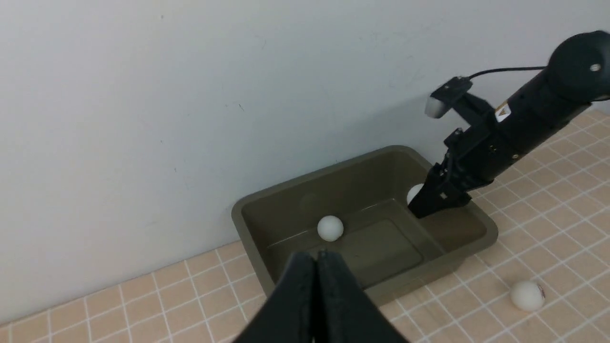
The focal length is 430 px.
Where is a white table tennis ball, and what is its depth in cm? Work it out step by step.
Location: (329, 225)
Endpoints: (317, 228), (343, 228)
Size in the image = 343 - 317 = 26 px
True size ≈ 4.0 cm
Distance = focal length × true size / size in the image = 430 × 4.0 / 26 = 66.2 cm
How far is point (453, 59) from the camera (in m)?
0.63
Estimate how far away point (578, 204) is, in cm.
71.4
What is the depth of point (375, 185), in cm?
69.3
